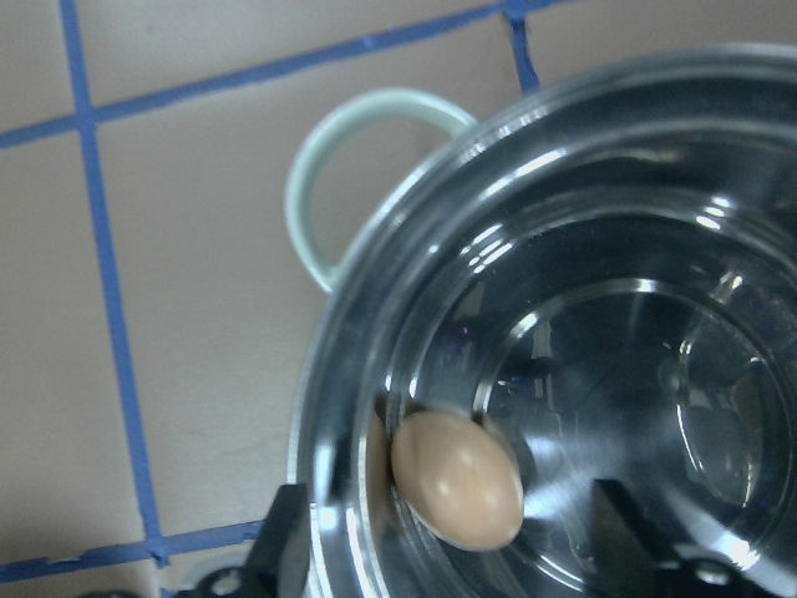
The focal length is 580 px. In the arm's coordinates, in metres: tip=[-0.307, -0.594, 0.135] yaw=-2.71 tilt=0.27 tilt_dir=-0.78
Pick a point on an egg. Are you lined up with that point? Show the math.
Egg: pixel (457, 479)
Spot straight below the gripper: (451, 474)
Error right in the image ≈ 0.002 m
Error up in the image ≈ -0.002 m
Image right, in the arm's axes = (cos(yaw), sin(yaw)) = (cos(-2.71), sin(-2.71)) = (-0.908, -0.418)
Image up, in the arm's axes = (-sin(yaw), cos(yaw)) = (0.418, -0.908)
Move = error right · image right + error up · image up = 0.002 · (-0.908, -0.418) + (-0.002) · (0.418, -0.908) = (-0.003, 0.001) m
Target = tip + move = (-0.307, -0.594) + (-0.003, 0.001) = (-0.310, -0.593) m
Length of the move = √((-0.003)² + 0.001²) = 0.003 m
Lined up (within 0.02 m)? 0.003 < 0.02, so yes
